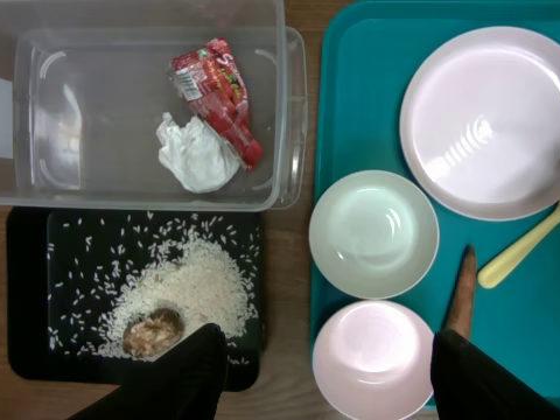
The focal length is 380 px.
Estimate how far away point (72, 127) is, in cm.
41.7
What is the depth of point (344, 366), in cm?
37.8
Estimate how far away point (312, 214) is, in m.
0.404
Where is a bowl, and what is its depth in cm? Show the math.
Location: (373, 233)
Endpoints: (309, 234), (439, 234)
Apparent span = 439 − 309 = 130 px
Physical span ≈ 12.5 cm
Depth = focal length × physical span / apparent span = 380 × 12.5 / 130 = 36.5 cm
